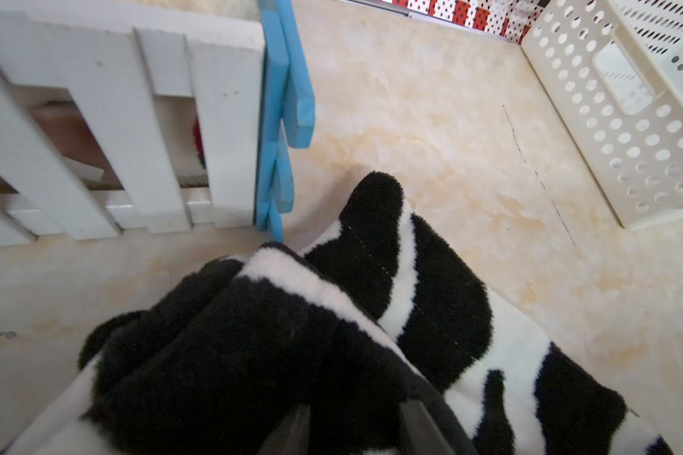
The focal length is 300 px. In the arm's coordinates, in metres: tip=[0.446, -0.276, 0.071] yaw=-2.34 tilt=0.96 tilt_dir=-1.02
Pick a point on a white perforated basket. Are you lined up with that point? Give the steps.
White perforated basket: pixel (655, 73)
Spot straight below the gripper: (311, 416)
Error right in the picture ≈ 0.250 m
Error up in the picture ≈ 0.229 m
Picture right, in the arm's axes = (cos(yaw), sin(yaw)) = (cos(-2.34), sin(-2.34)) = (-0.696, -0.718)
Picture up, in the arm's axes = (-sin(yaw), cos(yaw)) = (0.718, -0.696)
Move = error right × picture right + error up × picture up = 0.250 × (-0.696, -0.718) + 0.229 × (0.718, -0.696) = (-0.010, -0.339) m
New position = tip + move = (0.446, -0.276) + (-0.010, -0.339) = (0.436, -0.615) m
Distance to move = √((-0.010)² + (-0.339)²) = 0.339 m
Lined up (within 0.02 m)? 0.339 ≥ 0.02, so no
